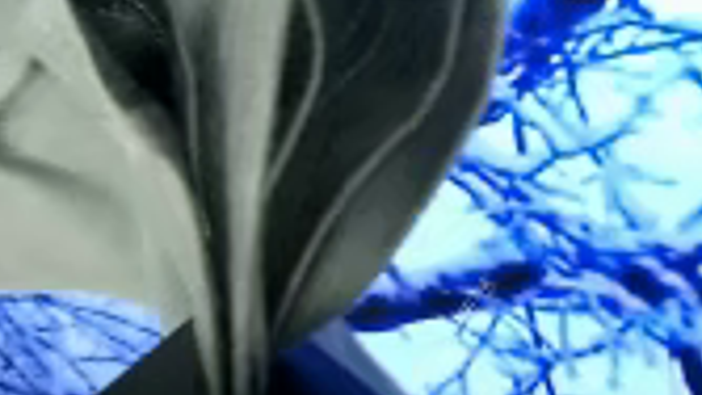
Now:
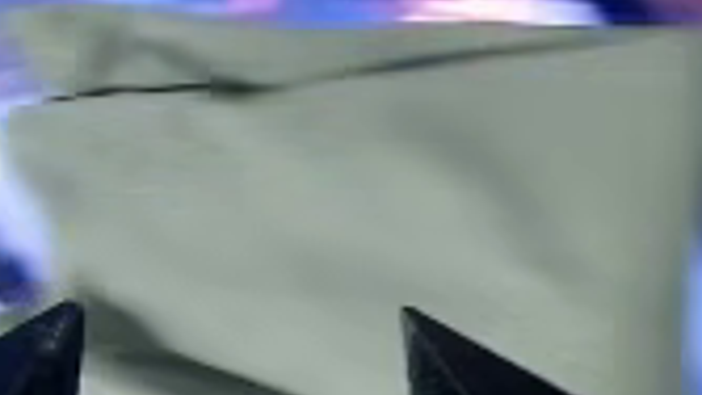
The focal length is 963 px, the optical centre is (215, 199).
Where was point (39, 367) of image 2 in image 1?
on the gripper
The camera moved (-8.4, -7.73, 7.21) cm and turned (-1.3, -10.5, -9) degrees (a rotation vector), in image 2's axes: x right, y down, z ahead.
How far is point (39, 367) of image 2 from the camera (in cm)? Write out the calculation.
In image 1: it moves with the camera, so can't triangulate
Depth by eye ≈ 14.0 cm
